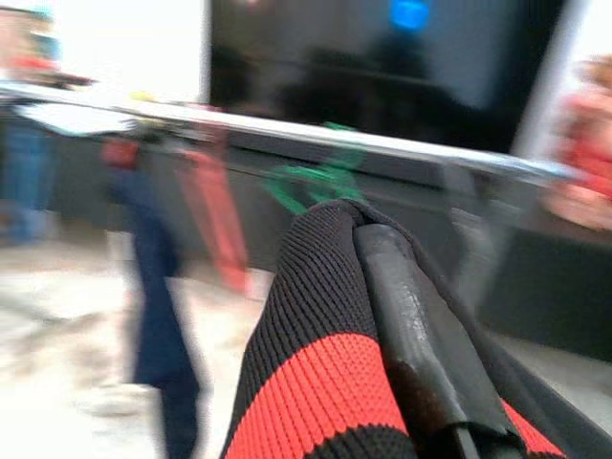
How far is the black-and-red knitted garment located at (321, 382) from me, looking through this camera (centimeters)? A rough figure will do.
Roughly 6 cm
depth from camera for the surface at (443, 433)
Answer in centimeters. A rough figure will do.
Roughly 6 cm
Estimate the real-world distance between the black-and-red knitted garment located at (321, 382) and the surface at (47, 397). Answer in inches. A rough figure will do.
Roughly 49 in
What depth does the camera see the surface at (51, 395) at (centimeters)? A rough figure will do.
Roughly 102 cm
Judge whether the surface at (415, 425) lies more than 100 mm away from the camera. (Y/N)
N
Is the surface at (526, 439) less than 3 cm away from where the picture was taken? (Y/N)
N
